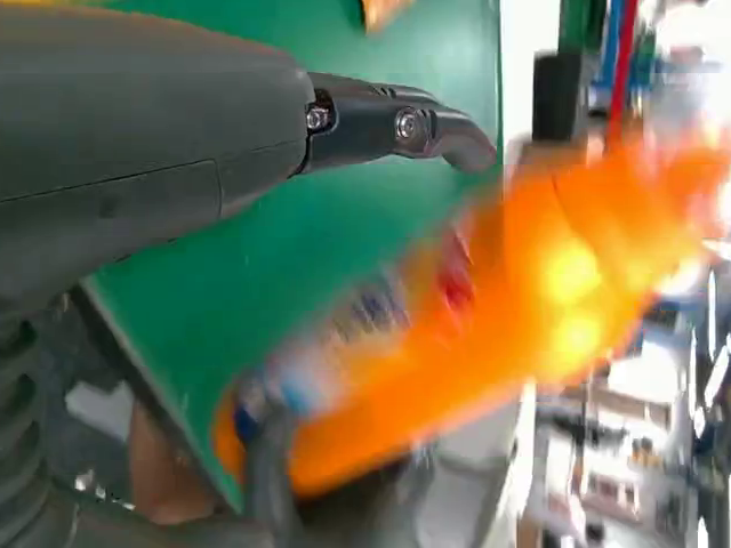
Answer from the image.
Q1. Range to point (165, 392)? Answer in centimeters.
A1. 33.1 cm.

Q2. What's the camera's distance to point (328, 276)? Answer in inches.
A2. 19.3 in.

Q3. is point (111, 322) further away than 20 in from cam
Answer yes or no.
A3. No.

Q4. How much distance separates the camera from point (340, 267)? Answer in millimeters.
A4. 509 mm.

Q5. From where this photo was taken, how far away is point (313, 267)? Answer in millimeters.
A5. 467 mm.

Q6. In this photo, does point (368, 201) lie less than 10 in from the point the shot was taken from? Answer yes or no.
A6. No.

